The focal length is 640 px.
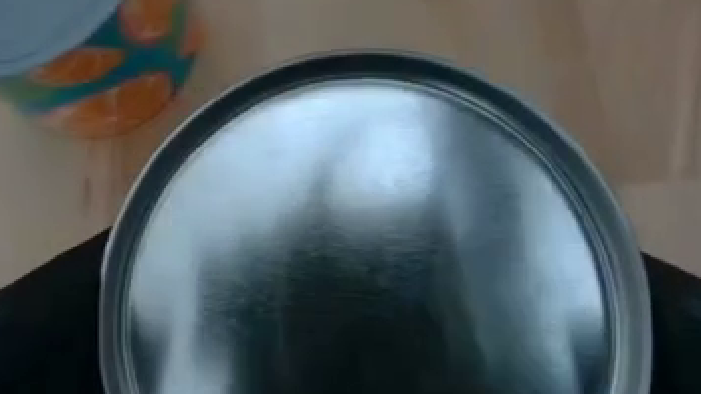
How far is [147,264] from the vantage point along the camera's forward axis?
0.266 ft

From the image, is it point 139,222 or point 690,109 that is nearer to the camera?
point 139,222

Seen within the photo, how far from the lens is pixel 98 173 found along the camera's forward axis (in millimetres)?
185

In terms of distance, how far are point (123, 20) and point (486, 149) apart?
0.095 m

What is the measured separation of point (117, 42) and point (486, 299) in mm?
105

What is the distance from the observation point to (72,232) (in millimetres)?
182

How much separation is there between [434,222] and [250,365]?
0.029 metres

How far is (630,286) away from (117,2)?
11.4 centimetres

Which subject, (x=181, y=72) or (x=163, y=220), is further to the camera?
(x=181, y=72)

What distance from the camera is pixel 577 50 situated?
18.9 cm

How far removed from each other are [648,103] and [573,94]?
0.069 ft

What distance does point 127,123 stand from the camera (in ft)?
0.586

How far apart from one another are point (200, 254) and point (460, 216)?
0.109 ft

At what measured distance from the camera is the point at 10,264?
0.594 ft

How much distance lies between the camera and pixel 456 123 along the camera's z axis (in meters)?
0.085

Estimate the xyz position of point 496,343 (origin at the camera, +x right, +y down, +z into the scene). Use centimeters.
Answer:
(1.7, 1.7, 8.0)

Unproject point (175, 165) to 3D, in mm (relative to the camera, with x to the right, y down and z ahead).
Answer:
(-23, -4, 83)

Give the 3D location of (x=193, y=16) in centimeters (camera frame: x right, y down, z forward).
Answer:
(-4.6, -5.3, 18.3)

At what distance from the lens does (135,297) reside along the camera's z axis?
0.080 metres

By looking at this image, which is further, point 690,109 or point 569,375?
point 690,109

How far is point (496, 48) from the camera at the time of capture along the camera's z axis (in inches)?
7.47
